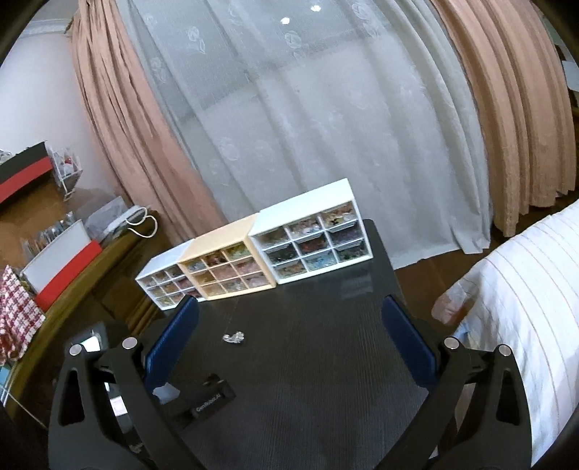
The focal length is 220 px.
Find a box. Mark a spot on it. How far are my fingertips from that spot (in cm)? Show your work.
Where the fingertips would meet: at (292, 294), depth ≈ 12.9 cm
Box: at (312, 234), depth ≈ 35.5 cm
Ahead = object depth − fingertip depth = 35.5 − 12.9 = 22.6 cm
Right of the fingertips ≈ 3.4 cm
Down from the fingertips ≈ -3.5 cm
Distance = √(ahead² + right² + down²) = √(22.6² + 3.4² + (-3.5)²) = 23.1 cm
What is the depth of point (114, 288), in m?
0.50
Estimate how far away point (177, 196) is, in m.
0.83
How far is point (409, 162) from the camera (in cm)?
75.6
